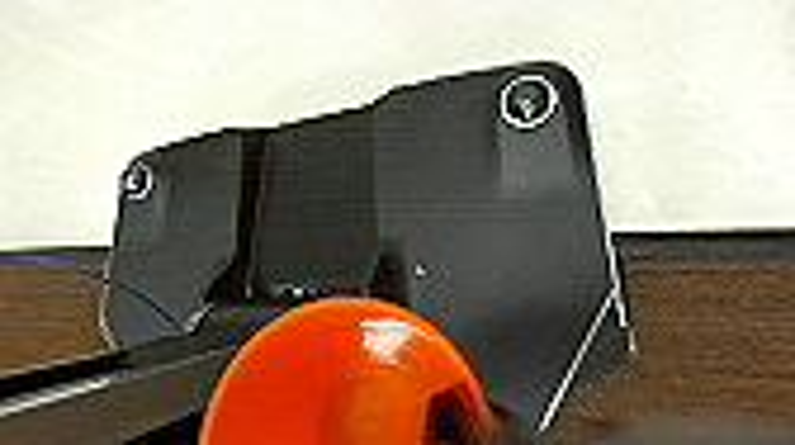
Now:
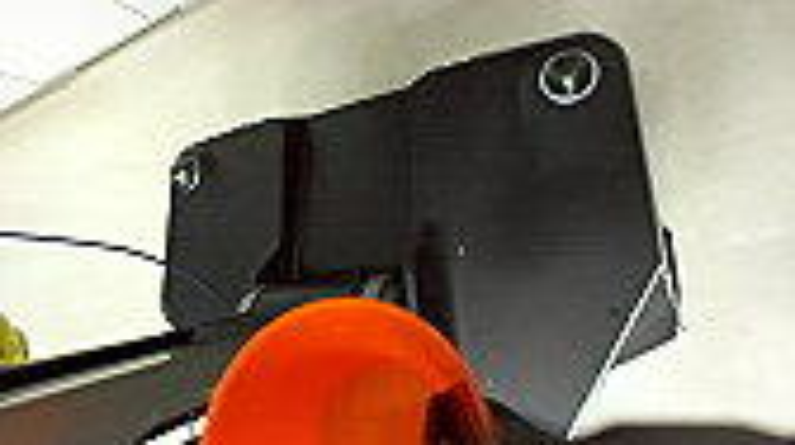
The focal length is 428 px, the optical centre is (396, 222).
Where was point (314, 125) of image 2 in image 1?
[275, 137]
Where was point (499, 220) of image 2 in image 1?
[458, 240]
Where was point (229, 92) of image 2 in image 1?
[189, 100]
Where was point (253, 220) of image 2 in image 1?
[206, 233]
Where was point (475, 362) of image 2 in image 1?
hidden
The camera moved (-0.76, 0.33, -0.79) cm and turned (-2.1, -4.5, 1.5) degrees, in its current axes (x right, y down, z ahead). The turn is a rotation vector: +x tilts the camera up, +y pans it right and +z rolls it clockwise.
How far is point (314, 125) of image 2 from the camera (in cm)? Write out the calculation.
Same point in image 1: (275, 137)
Lens distortion: small
With the camera's turn undone = (275, 137) rotated by (2.1, 4.5, -1.5) degrees = (307, 125)
Shift in x = 307 - 314 = -7 px, too small to triangulate
Estimated depth ~ 62.3 cm
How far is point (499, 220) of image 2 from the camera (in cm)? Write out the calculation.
Same point in image 1: (458, 240)
Lens distortion: small
With the camera's turn undone = (458, 240) rotated by (2.1, 4.5, -1.5) degrees = (493, 222)
Shift in x = 493 - 499 = -6 px, too small to triangulate
Estimated depth ~ 43.1 cm
